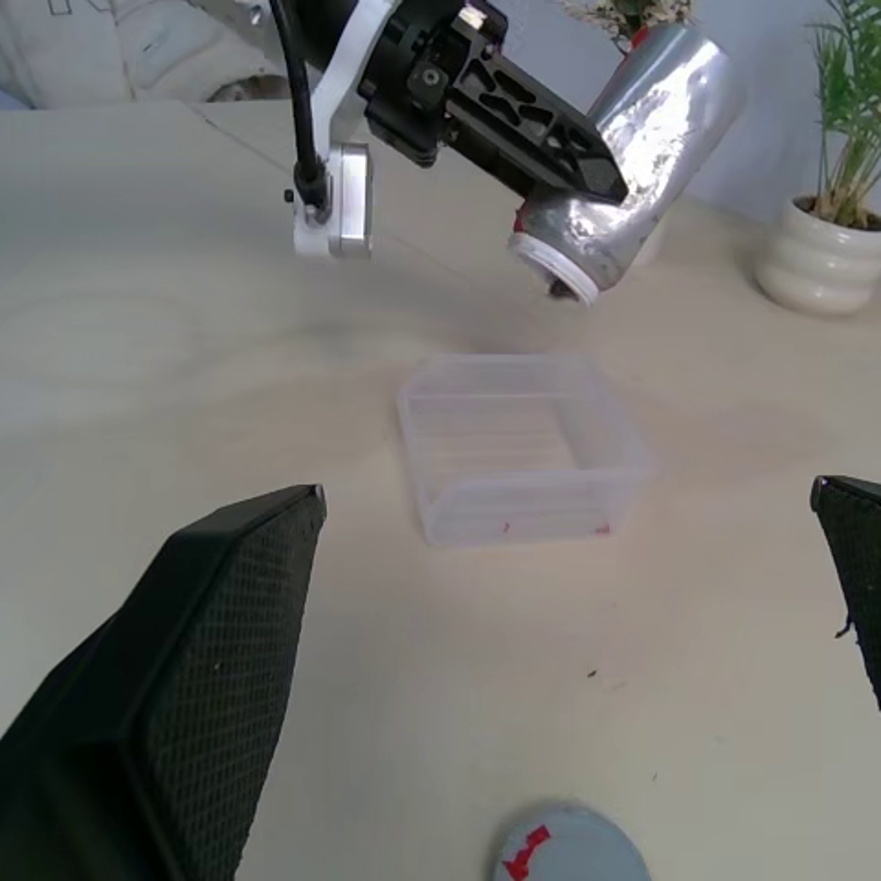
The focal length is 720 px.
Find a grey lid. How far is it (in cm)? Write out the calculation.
Pixel: (568, 843)
Opposite edges: (505, 843), (632, 843)
Apparent span = 632 - 505 = 127 px
Real span ~ 4.2 cm
Depth = focal length * real span / apparent span = 720 * 4.2 / 127 = 23.8 cm
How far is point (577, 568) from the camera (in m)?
0.34
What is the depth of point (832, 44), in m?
0.58
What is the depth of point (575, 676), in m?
0.29
